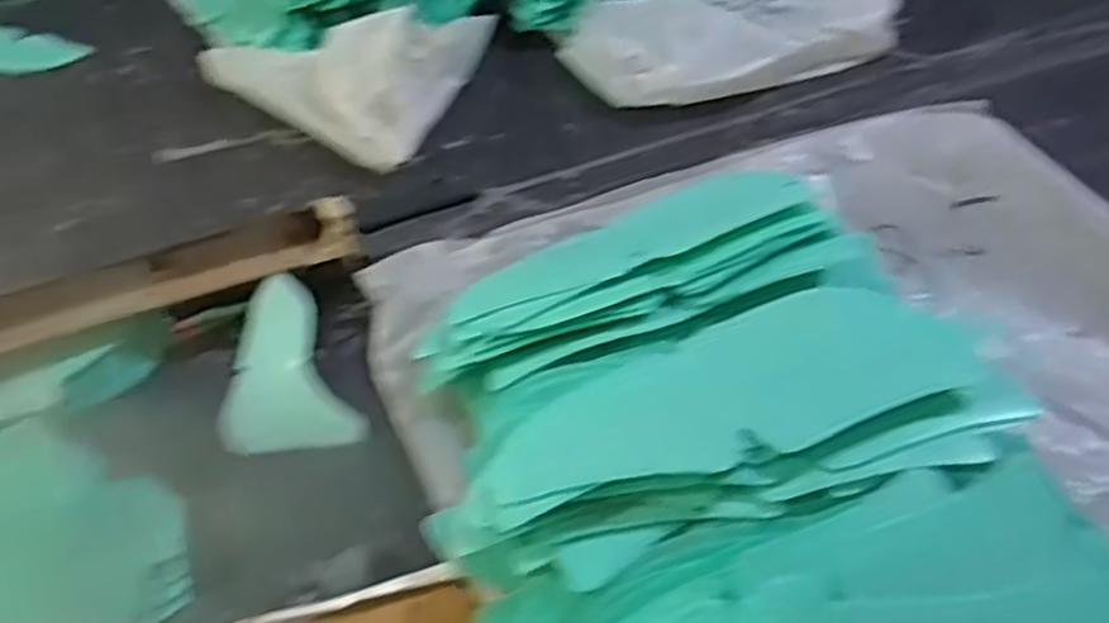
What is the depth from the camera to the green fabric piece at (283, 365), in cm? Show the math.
Opposite edges: (289, 272), (289, 451)
Real size parallel to the image plane ~ 11.0 cm
Size in the image = 451 - 272 = 179 px
Focal length ~ 890 px
Distance = focal length * real size / size in the image = 890 * 11.0 / 179 = 54.7 cm
